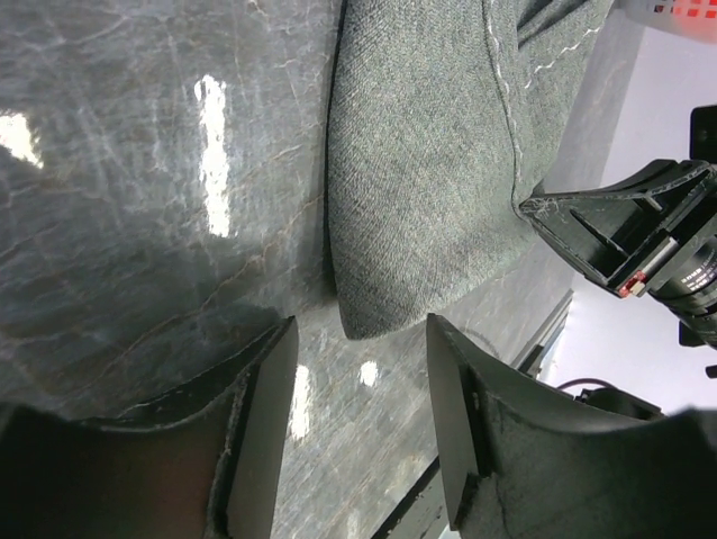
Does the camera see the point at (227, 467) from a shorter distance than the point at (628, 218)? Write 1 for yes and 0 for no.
1
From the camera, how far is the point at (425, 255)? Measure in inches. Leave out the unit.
6.6
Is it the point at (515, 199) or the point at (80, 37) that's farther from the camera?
point at (515, 199)
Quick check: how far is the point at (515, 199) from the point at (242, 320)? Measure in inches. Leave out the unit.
7.8
